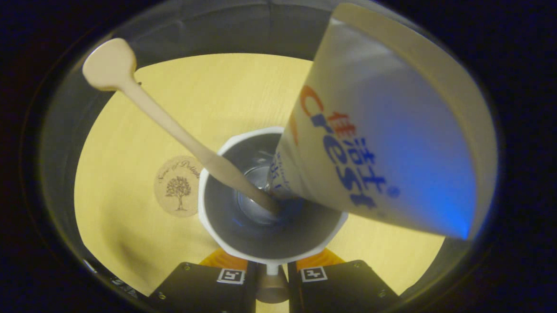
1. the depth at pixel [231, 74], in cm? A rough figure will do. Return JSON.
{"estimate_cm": 27}
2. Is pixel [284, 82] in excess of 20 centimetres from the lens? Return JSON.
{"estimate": true}
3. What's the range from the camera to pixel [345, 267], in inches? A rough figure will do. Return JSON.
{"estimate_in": 2}
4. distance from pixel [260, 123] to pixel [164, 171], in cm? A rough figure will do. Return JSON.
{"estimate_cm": 17}
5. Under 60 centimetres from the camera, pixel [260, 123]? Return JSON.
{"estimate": true}
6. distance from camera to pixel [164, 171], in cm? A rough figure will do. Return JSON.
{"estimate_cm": 18}
